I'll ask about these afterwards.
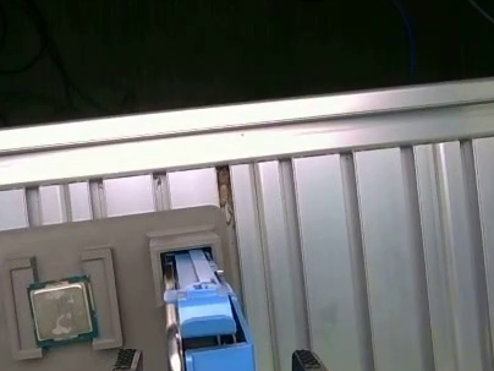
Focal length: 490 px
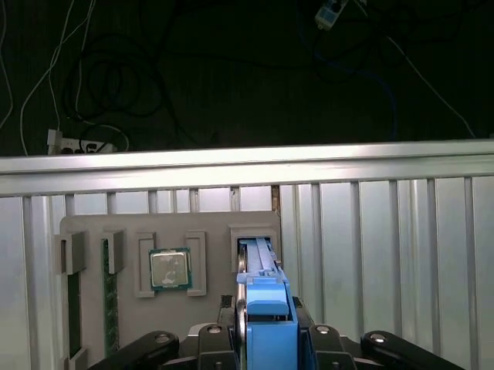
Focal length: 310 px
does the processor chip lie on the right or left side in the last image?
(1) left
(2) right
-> (1)
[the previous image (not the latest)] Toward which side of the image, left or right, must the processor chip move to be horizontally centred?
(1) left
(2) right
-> (2)
